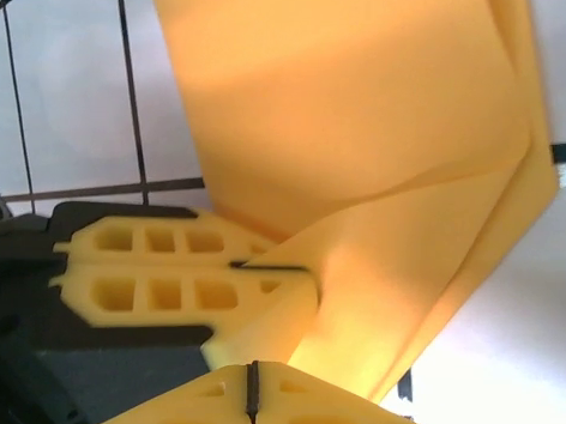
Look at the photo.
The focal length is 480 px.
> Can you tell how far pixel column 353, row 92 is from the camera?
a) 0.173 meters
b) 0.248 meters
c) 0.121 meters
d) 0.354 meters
c) 0.121 meters
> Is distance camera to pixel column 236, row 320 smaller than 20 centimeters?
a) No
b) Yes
b) Yes
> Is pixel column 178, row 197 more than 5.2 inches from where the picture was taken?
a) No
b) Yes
b) Yes
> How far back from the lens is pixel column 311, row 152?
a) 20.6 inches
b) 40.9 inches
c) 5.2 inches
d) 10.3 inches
c) 5.2 inches
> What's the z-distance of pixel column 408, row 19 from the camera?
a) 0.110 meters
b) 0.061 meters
a) 0.110 meters
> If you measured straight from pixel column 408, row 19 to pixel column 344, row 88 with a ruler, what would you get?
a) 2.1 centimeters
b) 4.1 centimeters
a) 2.1 centimeters
